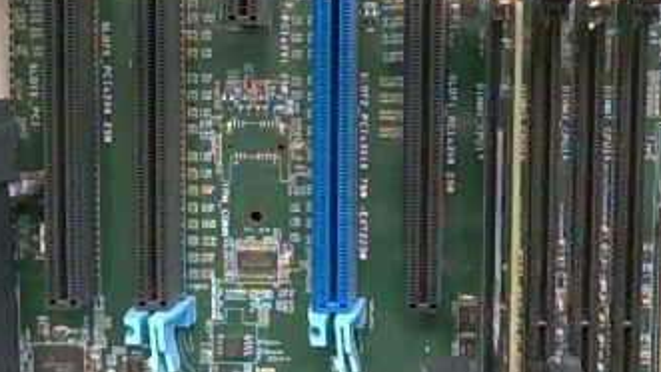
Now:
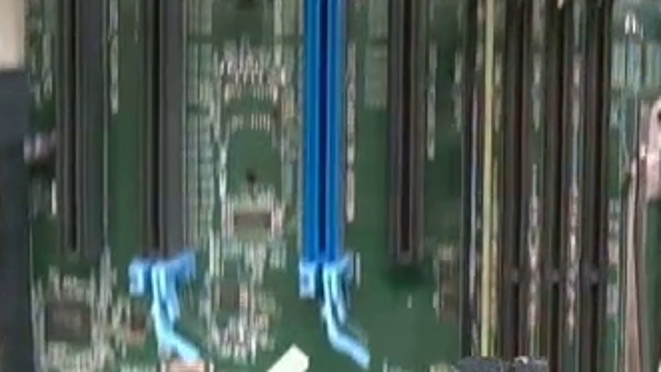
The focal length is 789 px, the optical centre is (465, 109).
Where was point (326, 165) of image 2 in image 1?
[338, 203]
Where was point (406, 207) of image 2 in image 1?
[424, 248]
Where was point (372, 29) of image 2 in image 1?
[386, 55]
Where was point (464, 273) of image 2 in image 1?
[486, 318]
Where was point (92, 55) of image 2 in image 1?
[83, 84]
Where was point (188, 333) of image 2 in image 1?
out of view
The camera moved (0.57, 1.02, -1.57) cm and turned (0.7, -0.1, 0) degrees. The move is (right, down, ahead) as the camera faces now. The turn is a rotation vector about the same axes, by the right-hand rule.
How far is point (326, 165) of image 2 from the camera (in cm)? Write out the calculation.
Match in image 1: (338, 203)
Lens distortion: small
With the camera's turn undone = (338, 203) rotated by (-0.7, 0.1, 0) degrees = (339, 213)
Disparity in y = 213 - 165 = 48 px
Pixels from centre = 213 - 109 = 104 px
Depth = (focal length * move down - pixels from centre * move ahead) / disparity = (789 * 1.02 - 104 * (-1.57)) / 48 = (804.78 - (-163.28)) / 48 = 968.06 / 48 = 20.2 cm
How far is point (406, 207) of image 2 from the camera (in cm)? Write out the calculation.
Match in image 1: (424, 248)
Lens distortion: small
With the camera's turn undone = (424, 248) rotated by (-0.7, 0.1, 0) degrees = (425, 258)
Disparity in y = 258 - 207 = 51 px
Pixels from centre = 258 - 109 = 149 px
Depth = (focal length * move down - pixels from centre * move ahead) / disparity = (789 * 1.02 - 149 * (-1.57)) / 51 = (804.78 - (-233.93)) / 51 = 1038.71 / 51 = 20.4 cm
